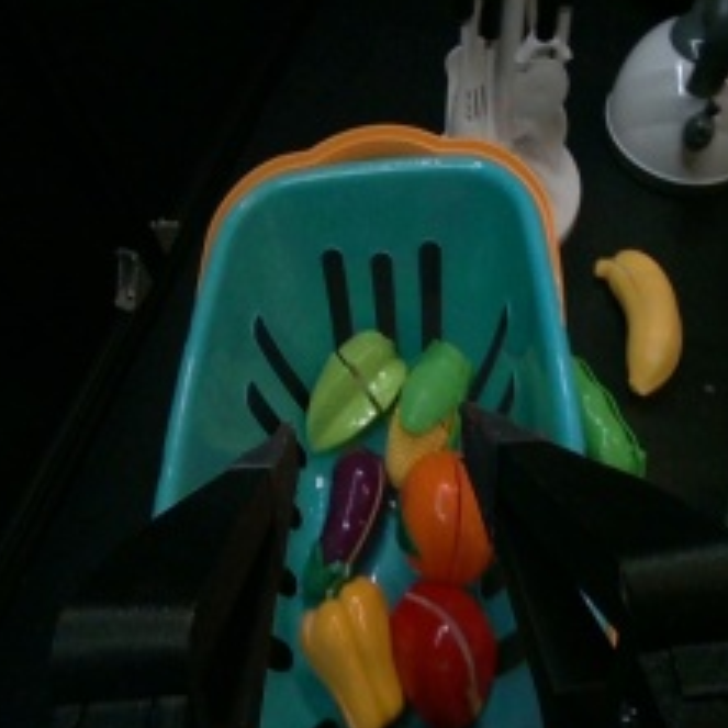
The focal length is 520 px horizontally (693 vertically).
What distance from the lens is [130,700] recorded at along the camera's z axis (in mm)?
70

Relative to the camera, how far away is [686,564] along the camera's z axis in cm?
7.2

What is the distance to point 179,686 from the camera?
0.228ft

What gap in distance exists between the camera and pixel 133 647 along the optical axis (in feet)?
0.229

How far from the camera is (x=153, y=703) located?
70mm

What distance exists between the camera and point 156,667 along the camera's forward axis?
69 mm

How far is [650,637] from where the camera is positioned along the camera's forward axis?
0.071 meters

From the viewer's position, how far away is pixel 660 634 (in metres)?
0.071
